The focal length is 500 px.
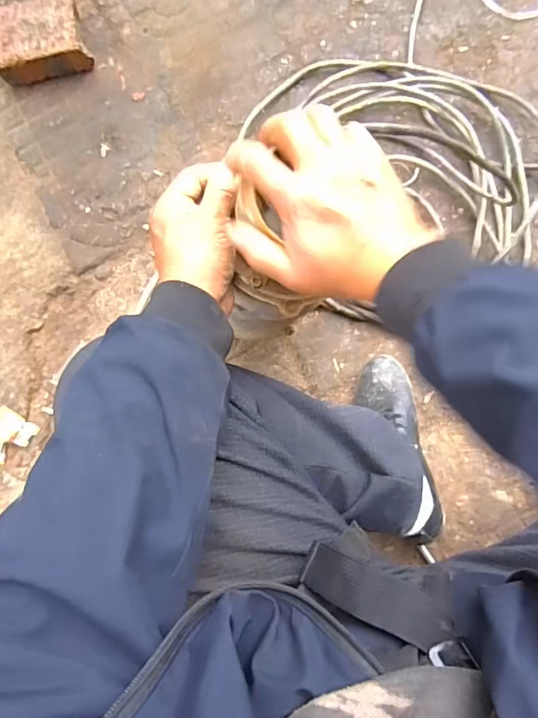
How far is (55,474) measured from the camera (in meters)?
0.297

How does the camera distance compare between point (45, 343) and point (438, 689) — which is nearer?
point (438, 689)

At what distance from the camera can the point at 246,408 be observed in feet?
1.439

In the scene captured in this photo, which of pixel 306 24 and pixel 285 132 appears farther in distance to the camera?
pixel 306 24

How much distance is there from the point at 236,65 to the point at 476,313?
782 mm

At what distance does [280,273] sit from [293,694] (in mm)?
259

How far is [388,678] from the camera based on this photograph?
0.240 m

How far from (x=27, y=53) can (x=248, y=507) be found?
852 mm

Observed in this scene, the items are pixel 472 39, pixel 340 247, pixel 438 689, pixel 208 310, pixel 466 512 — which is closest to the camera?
pixel 438 689

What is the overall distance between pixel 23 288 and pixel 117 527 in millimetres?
705

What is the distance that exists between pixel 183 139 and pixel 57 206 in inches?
9.48

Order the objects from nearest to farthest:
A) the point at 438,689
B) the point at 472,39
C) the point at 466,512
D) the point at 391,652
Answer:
1. the point at 438,689
2. the point at 391,652
3. the point at 466,512
4. the point at 472,39

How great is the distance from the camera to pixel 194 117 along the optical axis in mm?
869

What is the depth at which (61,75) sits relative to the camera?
89.9 centimetres

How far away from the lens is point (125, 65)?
2.955 ft

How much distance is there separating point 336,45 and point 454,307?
2.524 ft

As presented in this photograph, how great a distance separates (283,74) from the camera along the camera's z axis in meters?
0.858

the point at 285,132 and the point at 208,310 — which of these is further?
the point at 208,310

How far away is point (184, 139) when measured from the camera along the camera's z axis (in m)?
0.864

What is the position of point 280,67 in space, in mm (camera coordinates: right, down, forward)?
(21, -496, 860)

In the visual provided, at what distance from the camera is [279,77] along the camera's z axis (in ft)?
2.816

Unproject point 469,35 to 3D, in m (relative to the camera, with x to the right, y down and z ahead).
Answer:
(0.338, -0.540, 0.826)

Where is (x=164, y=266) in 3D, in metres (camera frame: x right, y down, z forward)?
(-0.082, -0.073, 0.403)
